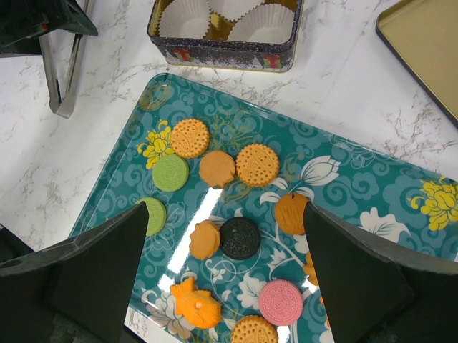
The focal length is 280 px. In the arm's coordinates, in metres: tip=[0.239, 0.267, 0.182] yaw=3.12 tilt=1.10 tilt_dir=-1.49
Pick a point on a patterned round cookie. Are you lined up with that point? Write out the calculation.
Patterned round cookie: at (252, 329)
Spot straight below the gripper: (257, 223)
Error right in the image ≈ -0.008 m
Error up in the image ≈ -0.104 m
Image right, in the arm's axes = (cos(yaw), sin(yaw)) = (cos(3.12), sin(3.12)) = (-1.000, 0.022)
Image up, in the arm's axes = (-sin(yaw), cos(yaw)) = (-0.022, -1.000)
Move = error right · image right + error up · image up = -0.008 · (-1.000, 0.022) + (-0.104) · (-0.022, -1.000) = (0.010, 0.104) m
Target = tip + move = (0.239, 0.267) + (0.010, 0.104) = (0.249, 0.371) m
Length of the move = √(0.010² + 0.104²) = 0.104 m
Lined up (within 0.02 m)? 0.104 ≥ 0.02, so no
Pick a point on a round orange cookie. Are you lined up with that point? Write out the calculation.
Round orange cookie: at (189, 138)
Spot straight below the gripper: (257, 223)
Error right in the image ≈ -0.075 m
Error up in the image ≈ 0.099 m
Image right, in the arm's axes = (cos(yaw), sin(yaw)) = (cos(3.12), sin(3.12)) = (-1.000, 0.022)
Image up, in the arm's axes = (-sin(yaw), cos(yaw)) = (-0.022, -1.000)
Move = error right · image right + error up · image up = -0.075 · (-1.000, 0.022) + 0.099 · (-0.022, -1.000) = (0.073, -0.101) m
Target = tip + move = (0.239, 0.267) + (0.073, -0.101) = (0.312, 0.166) m
Length of the move = √(0.073² + (-0.101)²) = 0.125 m
Lined up (within 0.02 m)? 0.125 ≥ 0.02, so no
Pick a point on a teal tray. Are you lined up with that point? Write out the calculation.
Teal tray: at (398, 200)
Spot straight below the gripper: (257, 223)
Error right in the image ≈ 0.144 m
Error up in the image ≈ 0.020 m
Image right, in the arm's axes = (cos(yaw), sin(yaw)) = (cos(3.12), sin(3.12)) = (-1.000, 0.022)
Image up, in the arm's axes = (-sin(yaw), cos(yaw)) = (-0.022, -1.000)
Move = error right · image right + error up · image up = 0.144 · (-1.000, 0.022) + 0.020 · (-0.022, -1.000) = (-0.144, -0.017) m
Target = tip + move = (0.239, 0.267) + (-0.144, -0.017) = (0.095, 0.250) m
Length of the move = √((-0.144)² + (-0.017)²) = 0.145 m
Lined up (within 0.02 m)? 0.145 ≥ 0.02, so no
